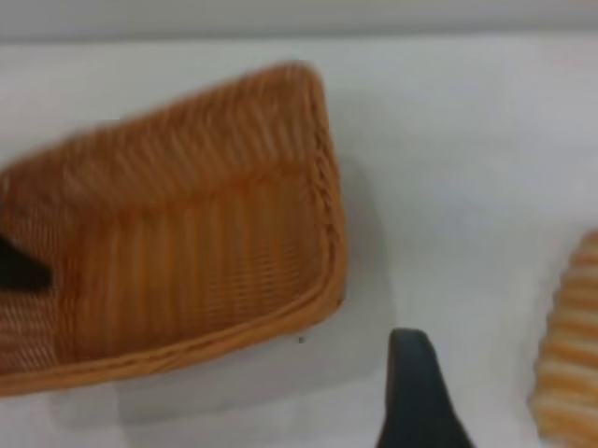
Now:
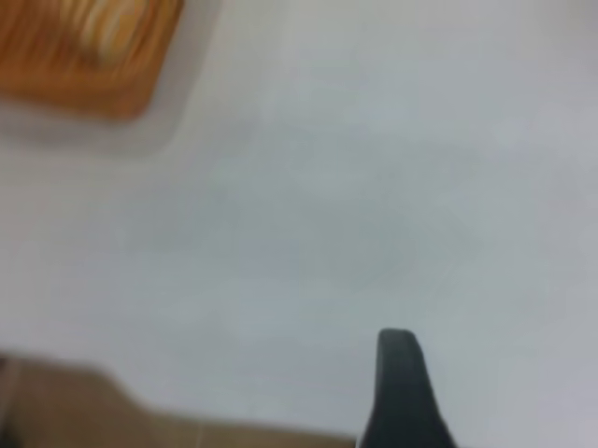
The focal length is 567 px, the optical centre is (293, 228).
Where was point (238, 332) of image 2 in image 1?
out of view
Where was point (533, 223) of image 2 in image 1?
out of view
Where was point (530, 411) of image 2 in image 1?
out of view
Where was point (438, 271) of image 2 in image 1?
out of view
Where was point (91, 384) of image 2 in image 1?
out of view
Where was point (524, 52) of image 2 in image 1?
out of view
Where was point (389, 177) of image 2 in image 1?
out of view
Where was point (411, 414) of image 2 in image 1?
on the gripper
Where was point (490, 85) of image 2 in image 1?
out of view
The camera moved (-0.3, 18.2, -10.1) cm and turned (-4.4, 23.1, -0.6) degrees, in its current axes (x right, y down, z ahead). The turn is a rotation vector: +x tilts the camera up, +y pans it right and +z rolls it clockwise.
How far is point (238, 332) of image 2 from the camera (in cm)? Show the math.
Same point in image 1: out of view, so can't triangulate
Depth by eye ≈ 41.5 cm
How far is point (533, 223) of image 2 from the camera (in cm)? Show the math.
Same point in image 1: out of view, so can't triangulate
Depth by eye ≈ 45.5 cm
